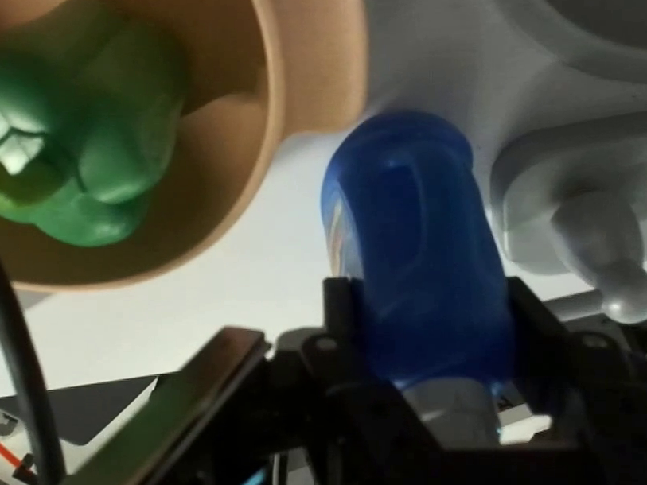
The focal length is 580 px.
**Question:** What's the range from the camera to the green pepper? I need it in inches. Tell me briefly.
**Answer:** About 4.7 inches from the camera.

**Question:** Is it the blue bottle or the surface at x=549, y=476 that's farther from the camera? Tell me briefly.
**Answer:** Probably the blue bottle.

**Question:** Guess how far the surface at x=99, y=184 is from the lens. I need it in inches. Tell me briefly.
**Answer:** 5.0 inches.

